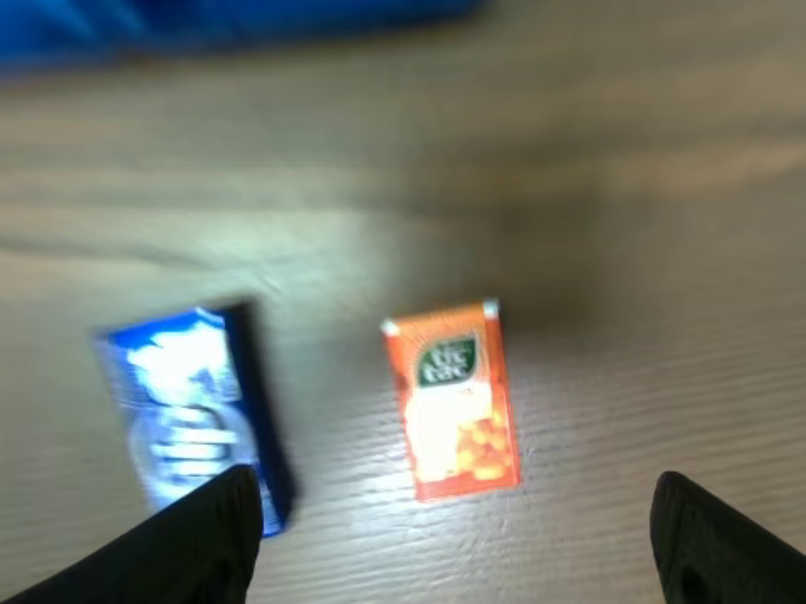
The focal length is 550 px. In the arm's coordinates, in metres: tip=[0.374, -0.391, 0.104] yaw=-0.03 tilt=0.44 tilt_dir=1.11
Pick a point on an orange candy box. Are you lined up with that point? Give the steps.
Orange candy box: pixel (447, 359)
Going straight down, the gripper lands at: (411, 388)
Gap right in the image ≈ 0.013 m
Gap up in the image ≈ 0.010 m
Image right, in the arm's axes = (cos(yaw), sin(yaw)) = (cos(-0.03), sin(-0.03)) = (1.000, -0.030)
Image up, in the arm's axes = (-sin(yaw), cos(yaw)) = (0.030, 1.000)
Move = gap right × image right + gap up × image up = 0.013 × (1.000, -0.030) + 0.010 × (0.030, 1.000) = (0.013, 0.010) m
Goal = tip + move = (0.374, -0.391) + (0.013, 0.010) = (0.387, -0.381) m
Distance to move = √(0.013² + 0.010²) = 0.016 m
Lined up (within 0.02 m)? 0.016 < 0.02, so yes
